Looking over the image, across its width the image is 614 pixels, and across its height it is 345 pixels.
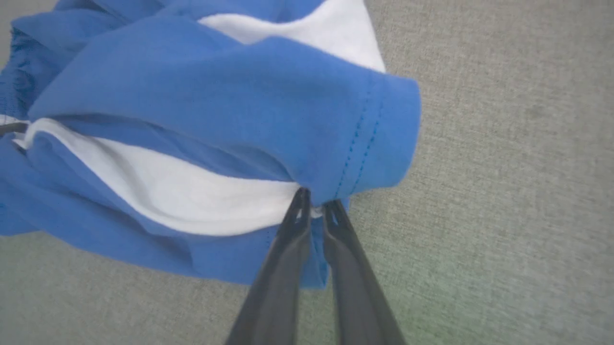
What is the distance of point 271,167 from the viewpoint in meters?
0.102

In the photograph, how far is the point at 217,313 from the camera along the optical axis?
113 millimetres

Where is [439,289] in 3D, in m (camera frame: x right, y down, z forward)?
(0.055, 0.049, 0.097)

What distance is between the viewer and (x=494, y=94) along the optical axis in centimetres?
11.4

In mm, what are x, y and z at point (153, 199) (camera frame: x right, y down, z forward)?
(-72, 13, 111)

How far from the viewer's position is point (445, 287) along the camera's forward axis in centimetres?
9.7

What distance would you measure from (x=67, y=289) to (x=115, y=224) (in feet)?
0.231

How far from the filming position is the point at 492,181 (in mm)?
103

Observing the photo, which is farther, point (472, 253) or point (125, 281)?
point (125, 281)

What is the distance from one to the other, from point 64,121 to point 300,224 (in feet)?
0.440

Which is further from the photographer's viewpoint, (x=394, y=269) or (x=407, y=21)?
(x=407, y=21)

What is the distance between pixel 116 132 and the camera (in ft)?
0.381

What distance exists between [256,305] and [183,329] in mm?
93

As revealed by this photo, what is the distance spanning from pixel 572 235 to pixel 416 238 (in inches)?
2.46

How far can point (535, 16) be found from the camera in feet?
0.401

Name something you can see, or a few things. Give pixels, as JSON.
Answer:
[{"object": "fabric", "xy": [216, 110]}]

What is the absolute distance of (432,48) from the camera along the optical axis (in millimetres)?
127

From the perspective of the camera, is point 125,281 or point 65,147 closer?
point 65,147
